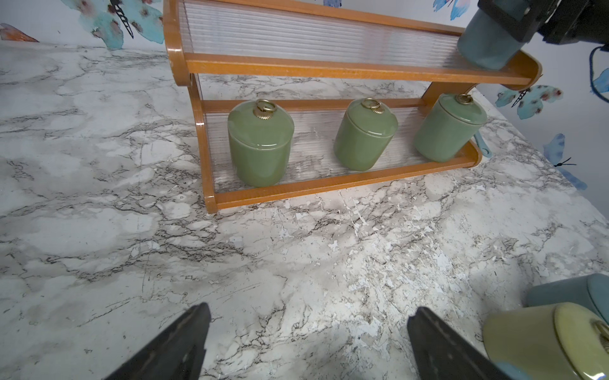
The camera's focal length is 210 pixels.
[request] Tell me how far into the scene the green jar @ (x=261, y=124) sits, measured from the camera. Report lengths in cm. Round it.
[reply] around 23 centimeters
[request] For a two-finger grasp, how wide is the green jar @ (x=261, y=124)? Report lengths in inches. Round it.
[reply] around 3 inches
